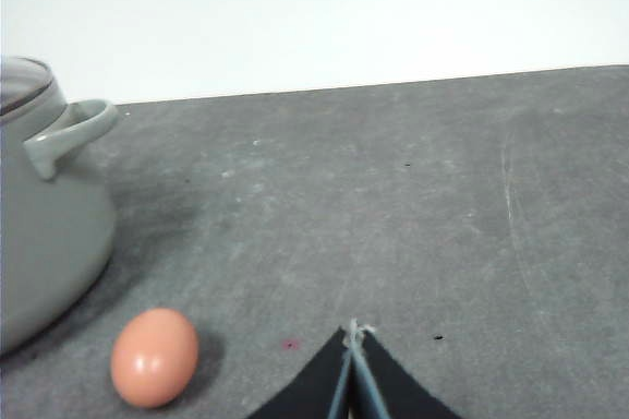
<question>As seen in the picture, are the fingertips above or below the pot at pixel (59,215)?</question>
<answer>In the picture, the fingertips are below the pot at pixel (59,215).</answer>
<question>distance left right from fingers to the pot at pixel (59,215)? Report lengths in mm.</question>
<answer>Best guess: 181mm to the left.</answer>
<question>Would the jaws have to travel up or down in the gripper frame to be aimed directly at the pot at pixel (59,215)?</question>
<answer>Move down.</answer>
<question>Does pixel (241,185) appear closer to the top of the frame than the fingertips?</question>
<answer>Yes.</answer>
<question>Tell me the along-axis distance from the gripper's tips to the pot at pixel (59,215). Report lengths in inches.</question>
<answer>6.8in in the pointing direction.</answer>
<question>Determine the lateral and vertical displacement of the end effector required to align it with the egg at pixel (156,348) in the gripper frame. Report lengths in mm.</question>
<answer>You'd move 103mm to the left and 70mm down.</answer>
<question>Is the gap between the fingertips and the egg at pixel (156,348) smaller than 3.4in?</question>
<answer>no</answer>
